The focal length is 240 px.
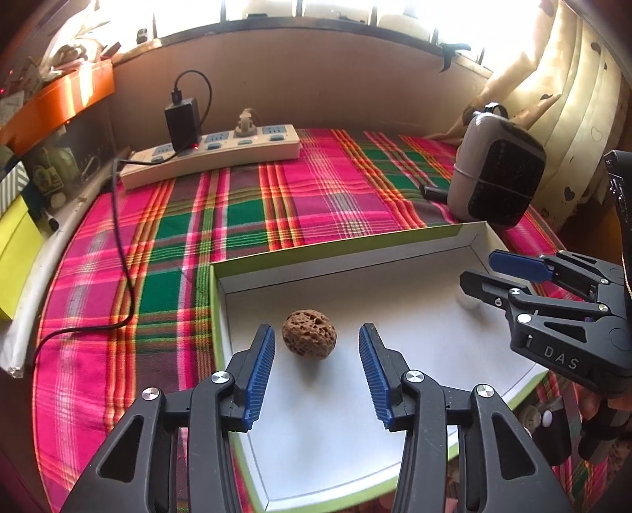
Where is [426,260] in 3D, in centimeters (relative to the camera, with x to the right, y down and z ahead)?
(9.6, -0.7, 19.6)

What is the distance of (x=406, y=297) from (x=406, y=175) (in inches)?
8.05

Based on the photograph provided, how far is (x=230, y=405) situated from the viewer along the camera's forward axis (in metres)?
0.069

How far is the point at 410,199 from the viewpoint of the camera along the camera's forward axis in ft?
0.847

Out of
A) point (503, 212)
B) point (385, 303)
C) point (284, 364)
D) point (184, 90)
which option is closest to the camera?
point (284, 364)

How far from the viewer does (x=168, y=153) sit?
0.846 ft

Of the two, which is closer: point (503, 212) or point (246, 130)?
point (503, 212)

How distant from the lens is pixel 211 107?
354 millimetres

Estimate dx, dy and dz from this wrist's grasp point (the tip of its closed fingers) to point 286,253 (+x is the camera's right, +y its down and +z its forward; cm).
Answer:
(-1.8, -4.4, 2.0)

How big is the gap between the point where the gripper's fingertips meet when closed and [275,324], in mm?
36

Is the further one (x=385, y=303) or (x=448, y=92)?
(x=448, y=92)

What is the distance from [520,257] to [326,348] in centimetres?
15.8

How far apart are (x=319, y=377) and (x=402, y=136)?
45.3 centimetres

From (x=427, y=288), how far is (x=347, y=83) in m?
0.412

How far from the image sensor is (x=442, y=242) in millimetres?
193

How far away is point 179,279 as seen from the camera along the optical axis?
0.561ft

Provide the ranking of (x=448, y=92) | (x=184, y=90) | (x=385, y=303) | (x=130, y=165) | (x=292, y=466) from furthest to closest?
(x=448, y=92) > (x=184, y=90) > (x=130, y=165) > (x=385, y=303) > (x=292, y=466)

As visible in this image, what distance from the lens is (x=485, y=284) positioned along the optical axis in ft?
0.427

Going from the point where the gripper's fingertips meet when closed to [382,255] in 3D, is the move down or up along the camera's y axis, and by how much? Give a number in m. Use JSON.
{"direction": "up", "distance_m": 0.044}

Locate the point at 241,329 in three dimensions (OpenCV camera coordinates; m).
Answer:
(-0.048, 0.040, 0.150)

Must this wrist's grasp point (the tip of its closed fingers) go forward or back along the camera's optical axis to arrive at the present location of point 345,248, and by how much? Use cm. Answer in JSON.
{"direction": "forward", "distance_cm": 3.1}

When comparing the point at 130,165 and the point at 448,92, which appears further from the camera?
the point at 448,92

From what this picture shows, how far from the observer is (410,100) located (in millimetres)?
392

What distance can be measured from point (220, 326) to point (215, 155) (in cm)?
22.9

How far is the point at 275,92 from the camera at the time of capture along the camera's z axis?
36.1cm

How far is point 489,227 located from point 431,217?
0.071 meters

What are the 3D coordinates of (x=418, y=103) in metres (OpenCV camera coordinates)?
(0.218, -0.350, 0.395)
